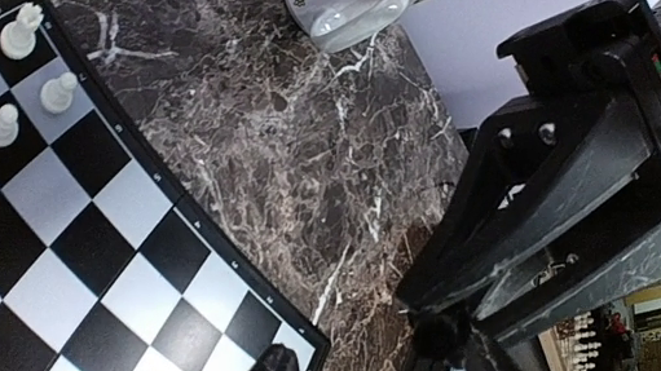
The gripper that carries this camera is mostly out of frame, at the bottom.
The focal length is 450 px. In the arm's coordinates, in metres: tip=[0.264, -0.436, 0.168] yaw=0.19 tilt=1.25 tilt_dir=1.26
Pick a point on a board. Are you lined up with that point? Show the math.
Board: pixel (106, 282)
Spot straight below the gripper: (125, 345)
Error right in the image ≈ -0.014 m
Error up in the image ≈ 0.027 m
Image right, in the arm's axes = (cos(yaw), sin(yaw)) = (cos(0.19), sin(0.19)) = (0.982, 0.189)
Image up, in the arm's axes = (-sin(yaw), cos(yaw)) = (-0.189, 0.982)
Move = error right × image right + error up × image up = -0.014 × (0.982, 0.189) + 0.027 × (-0.189, 0.982) = (-0.019, 0.024) m
New position = tip + move = (0.264, -0.436) + (-0.019, 0.024) = (0.245, -0.412) m
Length of the move = √((-0.019)² + 0.024²) = 0.031 m
Lined up (within 0.02 m)? 0.031 ≥ 0.02, so no
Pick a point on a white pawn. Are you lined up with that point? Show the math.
White pawn: pixel (57, 91)
Spot straight below the gripper: (125, 345)
Error right in the image ≈ -0.065 m
Error up in the image ≈ 0.096 m
Image right, in the arm's axes = (cos(yaw), sin(yaw)) = (cos(0.19), sin(0.19)) = (0.982, 0.189)
Image up, in the arm's axes = (-sin(yaw), cos(yaw)) = (-0.189, 0.982)
Move = error right × image right + error up × image up = -0.065 × (0.982, 0.189) + 0.096 × (-0.189, 0.982) = (-0.082, 0.082) m
New position = tip + move = (0.264, -0.436) + (-0.082, 0.082) = (0.182, -0.354) m
Length of the move = √((-0.082)² + 0.082²) = 0.116 m
Lined up (within 0.02 m)? 0.116 ≥ 0.02, so no
